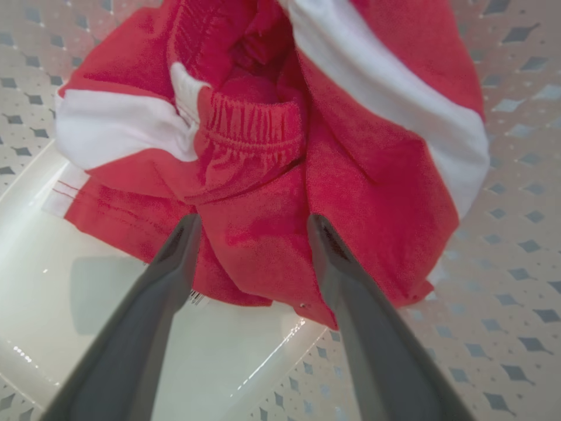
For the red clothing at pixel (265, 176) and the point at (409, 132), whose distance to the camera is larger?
red clothing at pixel (265, 176)
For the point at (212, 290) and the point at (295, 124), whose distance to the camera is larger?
point at (212, 290)
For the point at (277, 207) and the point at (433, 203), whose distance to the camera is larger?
point at (277, 207)
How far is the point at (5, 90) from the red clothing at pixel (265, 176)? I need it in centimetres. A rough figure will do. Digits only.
12
